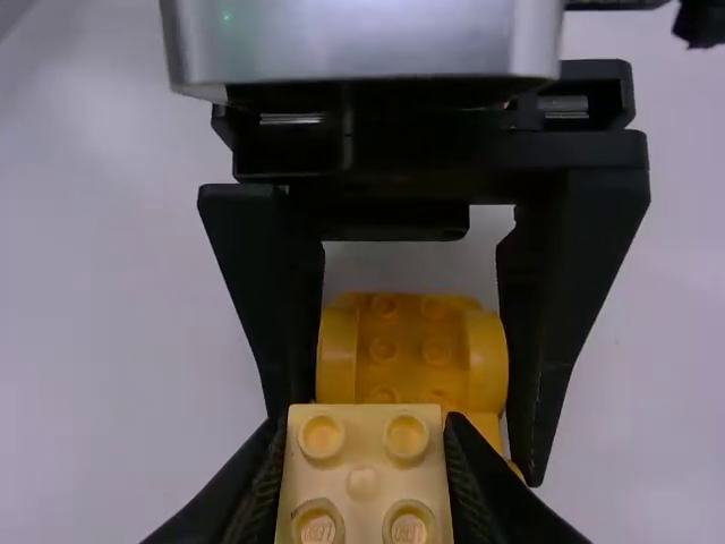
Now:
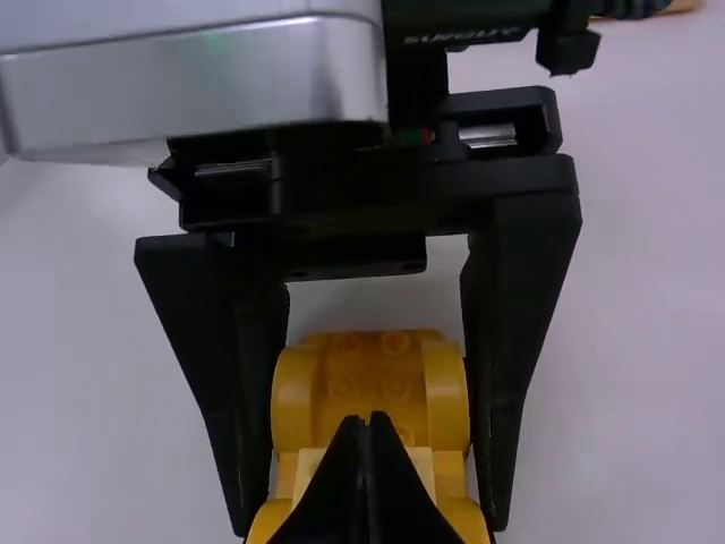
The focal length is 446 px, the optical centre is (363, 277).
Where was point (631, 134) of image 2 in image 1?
[654, 134]
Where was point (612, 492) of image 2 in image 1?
[622, 494]
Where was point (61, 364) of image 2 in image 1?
[74, 333]
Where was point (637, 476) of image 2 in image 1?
[645, 481]
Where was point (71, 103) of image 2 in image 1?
moved
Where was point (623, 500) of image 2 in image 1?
[632, 502]
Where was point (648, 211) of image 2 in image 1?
[666, 219]
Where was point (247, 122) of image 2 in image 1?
moved
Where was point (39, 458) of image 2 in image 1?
[61, 433]
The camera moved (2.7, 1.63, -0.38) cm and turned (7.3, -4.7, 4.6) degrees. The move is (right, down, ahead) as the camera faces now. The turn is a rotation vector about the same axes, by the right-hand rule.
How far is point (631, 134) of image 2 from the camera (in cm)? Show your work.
Same point in image 1: (654, 134)
Lens distortion: small
With the camera's turn undone = (654, 134) rotated by (-7.3, 4.7, -4.6) degrees = (686, 164)
Parallax in x = 686 − 631 = 55 px
Pixels from centre = 686 − 363 = 323 px
Depth = (focal length × move right − pixels from centre × move ahead) / parallax = (446 × 2.7 − 323 × (-0.38)) / 55 = (1204.2 − (-122.74)) / 55 = 1326.94 / 55 = 24.1 cm
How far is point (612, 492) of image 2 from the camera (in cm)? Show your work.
Same point in image 1: (622, 494)
Lens distortion: small
With the camera's turn undone = (622, 494) rotated by (-7.3, 4.7, -4.6) degrees = (717, 558)
Parallax in x = 717 − 612 = 105 px
Pixels from centre = 717 − 363 = 354 px
Depth = (focal length × move right − pixels from centre × move ahead) / parallax = (446 × 2.7 − 354 × (-0.38)) / 105 = (1204.2 − (-134.52)) / 105 = 1338.72 / 105 = 12.7 cm
